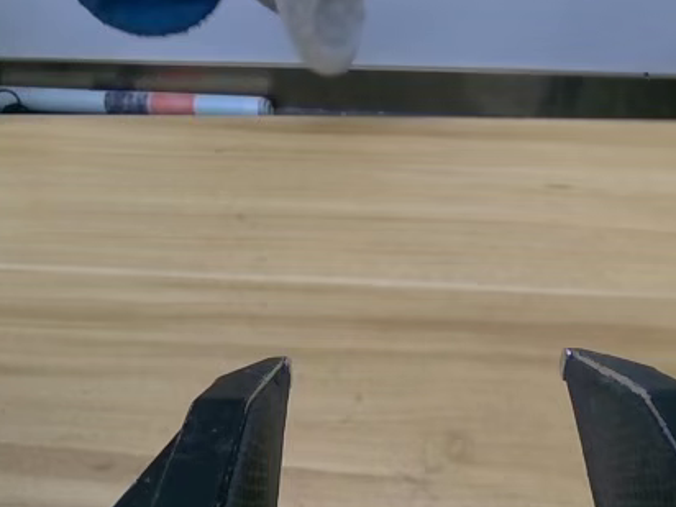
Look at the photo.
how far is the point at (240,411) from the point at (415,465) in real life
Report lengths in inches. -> Roughly 5.6 inches
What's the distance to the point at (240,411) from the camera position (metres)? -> Roughly 0.077 metres
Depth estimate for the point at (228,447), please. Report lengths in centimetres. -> Roughly 7.0 centimetres
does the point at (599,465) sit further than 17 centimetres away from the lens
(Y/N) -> N
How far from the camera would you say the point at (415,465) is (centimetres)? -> Roughly 20.4 centimetres
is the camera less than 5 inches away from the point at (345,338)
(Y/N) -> N
